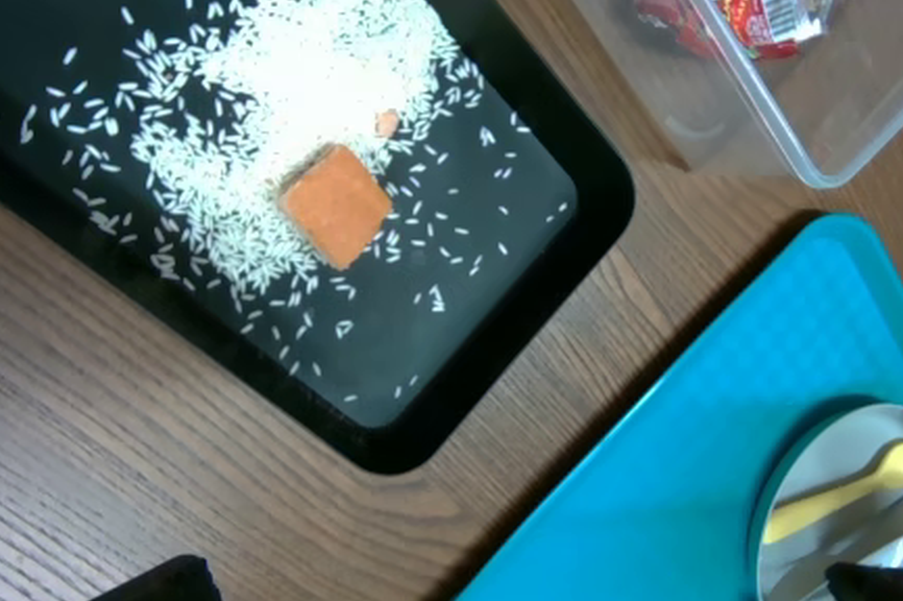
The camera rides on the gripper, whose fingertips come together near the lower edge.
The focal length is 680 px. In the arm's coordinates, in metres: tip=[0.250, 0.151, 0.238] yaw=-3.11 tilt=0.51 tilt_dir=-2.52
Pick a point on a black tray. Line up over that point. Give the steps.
Black tray: at (386, 433)
Where the gripper would land: (318, 337)
Error right in the picture ≈ 0.030 m
Error up in the picture ≈ -0.049 m
Picture right, in the arm's axes = (cos(yaw), sin(yaw)) = (cos(-3.11), sin(-3.11)) = (-1.000, -0.032)
Picture up, in the arm's axes = (-sin(yaw), cos(yaw)) = (0.032, -1.000)
Move = error right * picture right + error up * picture up = 0.030 * (-1.000, -0.032) + (-0.049) * (0.032, -1.000) = (-0.032, 0.048) m
Target = tip + move = (0.250, 0.151) + (-0.032, 0.048) = (0.218, 0.199) m
Distance to move = sqrt((-0.032)^2 + 0.048^2) = 0.058 m
Lined up before the move (within 0.02 m)? 0.058 >= 0.02, so no
